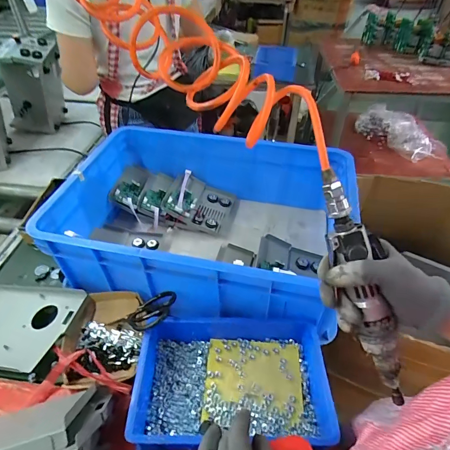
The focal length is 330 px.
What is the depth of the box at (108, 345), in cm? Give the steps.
Opposite edges: (90, 293), (90, 384)
Actual size ≈ 17.3 cm
Apparent size = 384 - 293 = 91 px
Depth = focal length * actual size / apparent size = 330 * 17.3 / 91 = 62.7 cm
